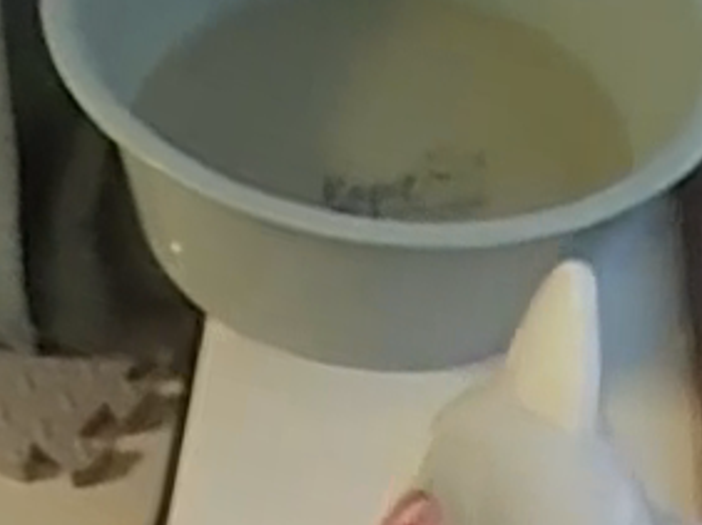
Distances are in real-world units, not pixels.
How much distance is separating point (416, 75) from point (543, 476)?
1.363 feet

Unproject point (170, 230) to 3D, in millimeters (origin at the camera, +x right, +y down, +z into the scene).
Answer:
(-78, -14, 695)

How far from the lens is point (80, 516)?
1.02 meters

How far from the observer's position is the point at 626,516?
0.39 m

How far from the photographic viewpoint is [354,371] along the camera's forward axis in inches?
27.44

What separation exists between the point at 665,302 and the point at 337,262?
174mm

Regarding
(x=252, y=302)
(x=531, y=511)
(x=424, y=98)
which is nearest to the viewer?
(x=531, y=511)

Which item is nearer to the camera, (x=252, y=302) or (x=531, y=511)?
(x=531, y=511)

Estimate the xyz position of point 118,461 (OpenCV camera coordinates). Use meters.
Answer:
(-0.149, 0.128, 1.037)

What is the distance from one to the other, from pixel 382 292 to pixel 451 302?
0.03 metres

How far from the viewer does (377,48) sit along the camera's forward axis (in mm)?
801

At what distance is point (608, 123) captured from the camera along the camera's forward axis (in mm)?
746

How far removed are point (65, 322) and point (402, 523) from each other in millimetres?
594

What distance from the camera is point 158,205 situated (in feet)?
2.27

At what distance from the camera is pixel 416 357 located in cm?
69.1

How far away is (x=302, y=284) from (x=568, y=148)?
0.499ft

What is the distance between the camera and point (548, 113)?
2.498 ft

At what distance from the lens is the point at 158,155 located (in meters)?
0.62

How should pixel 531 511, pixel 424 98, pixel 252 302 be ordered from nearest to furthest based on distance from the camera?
pixel 531 511 < pixel 252 302 < pixel 424 98

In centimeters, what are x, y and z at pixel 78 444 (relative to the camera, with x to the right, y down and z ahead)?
(-17.2, 11.5, 101.9)

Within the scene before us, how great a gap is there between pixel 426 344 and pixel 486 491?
0.885 feet
